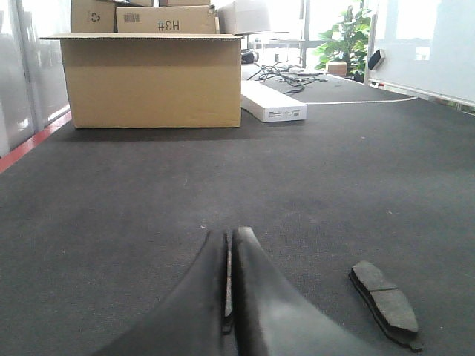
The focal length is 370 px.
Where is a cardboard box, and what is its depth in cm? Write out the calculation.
Location: (129, 79)
Edge pixels: (66, 80), (240, 80)
Apparent size = 240 - 66 = 174 px
Physical size ≈ 44.9 cm
Distance from the camera = focal length · physical size / apparent size = 370 · 44.9 / 174 = 95.5 cm
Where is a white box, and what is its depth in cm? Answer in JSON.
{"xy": [268, 104], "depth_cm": 111.4}
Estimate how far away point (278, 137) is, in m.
0.938
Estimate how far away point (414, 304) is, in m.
0.368
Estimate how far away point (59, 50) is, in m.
1.218
